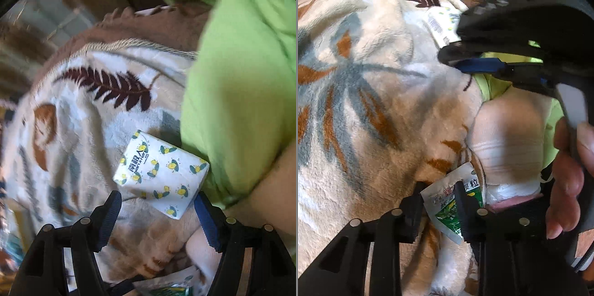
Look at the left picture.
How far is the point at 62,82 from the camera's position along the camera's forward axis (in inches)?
8.01

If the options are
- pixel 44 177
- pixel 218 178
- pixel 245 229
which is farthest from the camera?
pixel 44 177

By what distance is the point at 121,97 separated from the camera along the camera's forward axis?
153mm

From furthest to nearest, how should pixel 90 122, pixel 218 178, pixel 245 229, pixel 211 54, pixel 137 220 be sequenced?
pixel 90 122 > pixel 137 220 > pixel 218 178 > pixel 211 54 > pixel 245 229

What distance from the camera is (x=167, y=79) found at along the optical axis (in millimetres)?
128

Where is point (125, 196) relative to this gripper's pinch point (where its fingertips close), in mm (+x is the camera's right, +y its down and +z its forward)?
(-32, 3, 5)

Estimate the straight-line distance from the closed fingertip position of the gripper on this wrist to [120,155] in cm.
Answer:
5.5

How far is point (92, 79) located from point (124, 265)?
0.837 feet

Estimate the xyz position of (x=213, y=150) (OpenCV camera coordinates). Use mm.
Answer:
(48, 2, 96)

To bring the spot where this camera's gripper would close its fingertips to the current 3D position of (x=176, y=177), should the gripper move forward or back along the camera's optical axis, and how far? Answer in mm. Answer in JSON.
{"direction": "back", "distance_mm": 28}

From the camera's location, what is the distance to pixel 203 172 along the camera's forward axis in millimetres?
94

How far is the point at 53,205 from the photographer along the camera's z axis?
6.11 inches

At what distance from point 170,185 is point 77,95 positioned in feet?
0.587

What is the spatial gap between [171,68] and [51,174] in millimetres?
199

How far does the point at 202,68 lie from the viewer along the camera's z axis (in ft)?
0.290

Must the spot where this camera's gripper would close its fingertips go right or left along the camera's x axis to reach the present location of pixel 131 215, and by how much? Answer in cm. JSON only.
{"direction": "left", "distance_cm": 2.6}

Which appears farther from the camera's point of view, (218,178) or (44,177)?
(44,177)

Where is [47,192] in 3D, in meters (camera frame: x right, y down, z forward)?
(-0.150, 0.063, 0.160)

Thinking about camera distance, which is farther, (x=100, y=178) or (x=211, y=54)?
(x=100, y=178)

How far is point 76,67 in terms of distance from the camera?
0.641 ft

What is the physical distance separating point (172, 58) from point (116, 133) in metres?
0.099

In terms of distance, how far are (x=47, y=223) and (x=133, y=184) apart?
21.5 cm

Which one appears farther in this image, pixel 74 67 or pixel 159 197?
pixel 74 67

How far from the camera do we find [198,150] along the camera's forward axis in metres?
0.107

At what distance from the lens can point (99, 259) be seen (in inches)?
5.55

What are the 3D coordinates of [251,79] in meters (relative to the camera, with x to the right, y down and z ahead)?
(0.064, -0.045, 0.062)

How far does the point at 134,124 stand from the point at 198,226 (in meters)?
0.118
